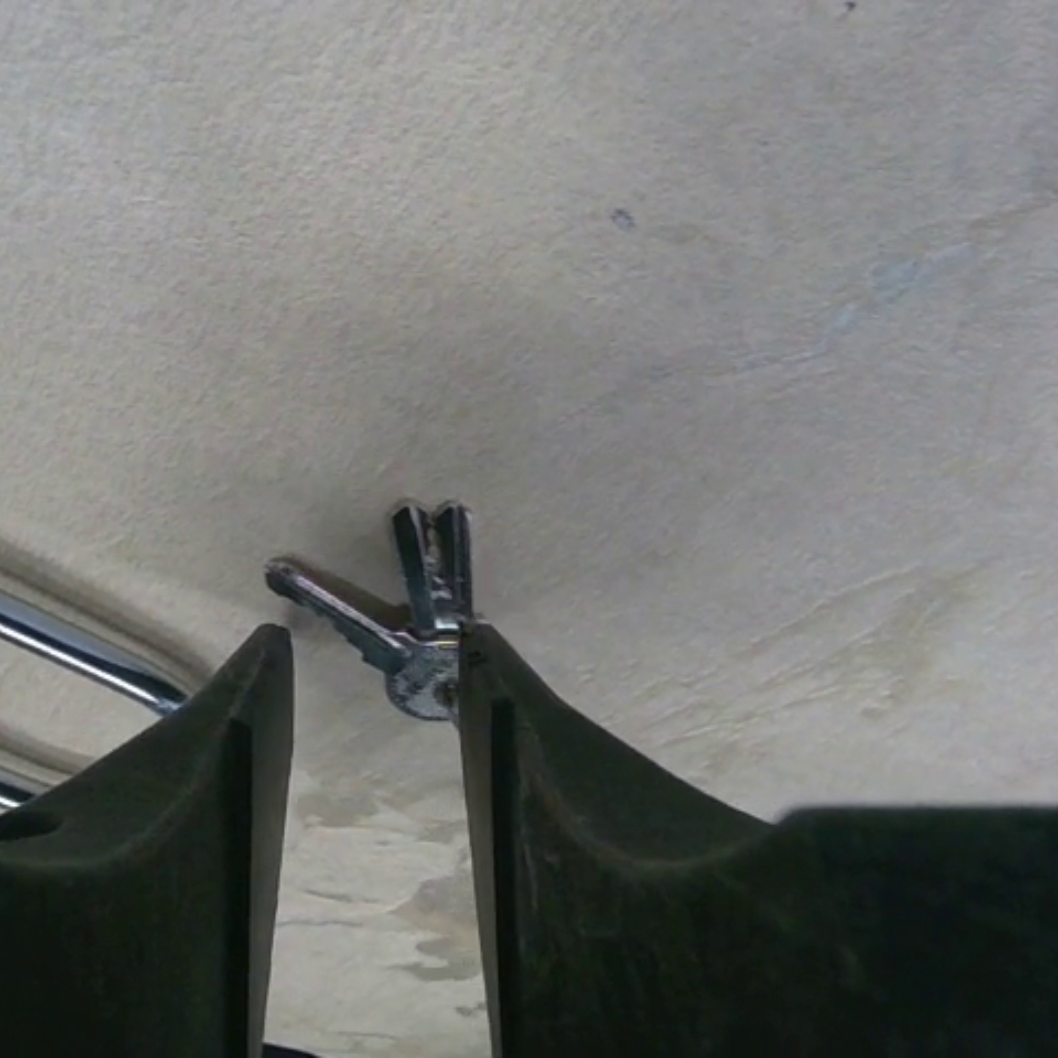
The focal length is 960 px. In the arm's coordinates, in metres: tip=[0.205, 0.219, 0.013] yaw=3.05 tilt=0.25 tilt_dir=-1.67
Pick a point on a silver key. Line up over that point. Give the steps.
Silver key: at (404, 638)
Going straight down, the gripper lands at: (375, 629)
Gap right in the picture ≈ 0.004 m
Gap up in the picture ≈ -0.002 m
Picture right, in the arm's axes = (cos(yaw), sin(yaw)) = (cos(3.05), sin(3.05)) = (-0.996, 0.091)
Picture up, in the arm's axes = (-sin(yaw), cos(yaw)) = (-0.091, -0.996)
Move = gap right * picture right + gap up * picture up = 0.004 * (-0.996, 0.091) + (-0.002) * (-0.091, -0.996) = (-0.004, 0.002) m
Goal = tip + move = (0.205, 0.219) + (-0.004, 0.002) = (0.201, 0.221) m
Distance to move = sqrt((-0.004)^2 + 0.002^2) = 0.004 m
Lined up before moving (within 0.02 m)? 0.004 < 0.02, so yes
